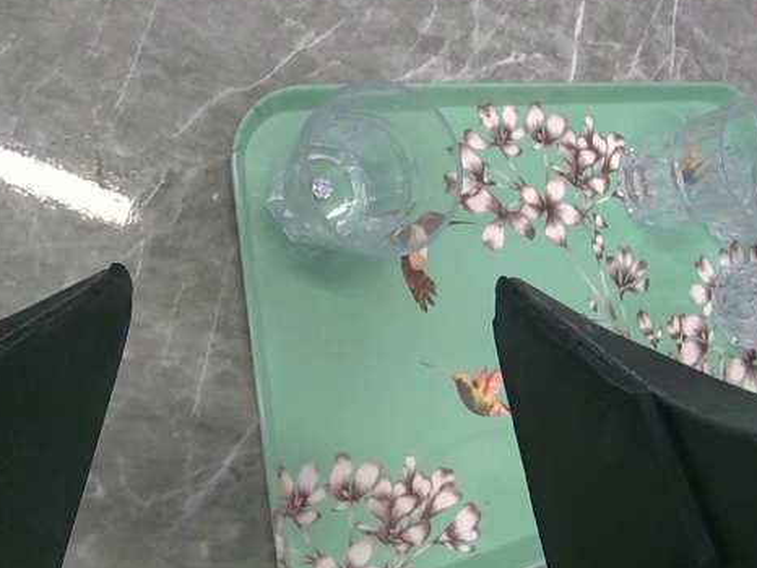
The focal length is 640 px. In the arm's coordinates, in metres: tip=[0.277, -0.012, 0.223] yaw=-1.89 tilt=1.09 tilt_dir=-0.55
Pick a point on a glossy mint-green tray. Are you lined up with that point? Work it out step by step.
Glossy mint-green tray: at (330, 378)
Where the gripper would land, going straight down: (165, 301)
Error right in the image ≈ 0.095 m
Error up in the image ≈ -0.042 m
Image right, in the arm's axes = (cos(yaw), sin(yaw)) = (cos(-1.89), sin(-1.89)) = (-0.314, -0.949)
Image up, in the arm's axes = (-sin(yaw), cos(yaw)) = (0.949, -0.314)
Move = error right × image right + error up × image up = 0.095 × (-0.314, -0.949) + (-0.042) × (0.949, -0.314) = (-0.070, -0.077) m
New position = tip + move = (0.277, -0.012) + (-0.070, -0.077) = (0.207, -0.089) m
Distance to move = √((-0.070)² + (-0.077)²) = 0.104 m
Lined up (within 0.02 m)? 0.104 ≥ 0.02, so no
